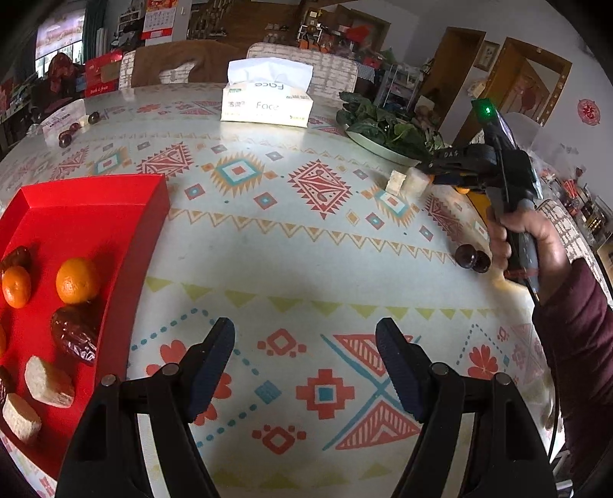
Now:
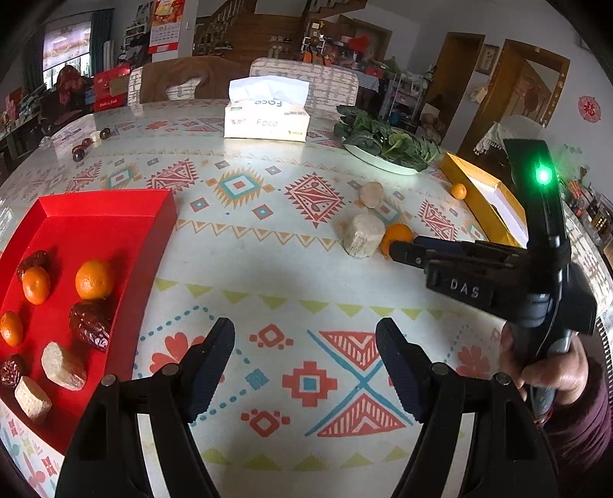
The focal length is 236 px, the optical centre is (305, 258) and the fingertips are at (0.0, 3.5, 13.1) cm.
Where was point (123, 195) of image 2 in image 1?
[111, 181]
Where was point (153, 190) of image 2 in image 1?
[143, 176]
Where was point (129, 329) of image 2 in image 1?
[119, 337]
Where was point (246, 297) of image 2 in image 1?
[252, 299]
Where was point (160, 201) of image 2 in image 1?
[151, 187]
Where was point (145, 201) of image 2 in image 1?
[134, 187]
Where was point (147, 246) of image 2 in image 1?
[137, 238]
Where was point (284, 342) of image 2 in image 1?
[296, 348]
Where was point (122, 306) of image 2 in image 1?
[109, 310]
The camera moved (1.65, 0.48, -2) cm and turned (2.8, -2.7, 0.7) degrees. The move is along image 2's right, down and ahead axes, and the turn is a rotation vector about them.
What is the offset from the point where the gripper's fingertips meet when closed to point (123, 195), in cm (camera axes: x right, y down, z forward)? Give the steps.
In image 1: (111, 181)
Lens distortion: too large to triangulate
Depth by eye ~ 17.6 cm
Right of the camera ~ -18.1 cm
Down from the camera ~ -6.2 cm
From the fingertips = (right, down, depth) - fingertips = (-18.1, -6.2, 17.6) - (0.0, 3.5, 13.1) = (-18.1, -9.7, 4.5) cm
Is that point where the fingertips would close? no
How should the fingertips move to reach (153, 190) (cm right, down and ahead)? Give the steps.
In image 1: (143, 176)
Lens distortion: too large to triangulate
Depth by eye ~ 18.0 cm
Right of the camera ~ -14.3 cm
Down from the camera ~ -6.3 cm
From the fingertips = (right, down, depth) - fingertips = (-14.3, -6.3, 18.0) - (0.0, 3.5, 13.1) = (-14.3, -9.8, 4.9) cm
Is that point where the fingertips would close? no
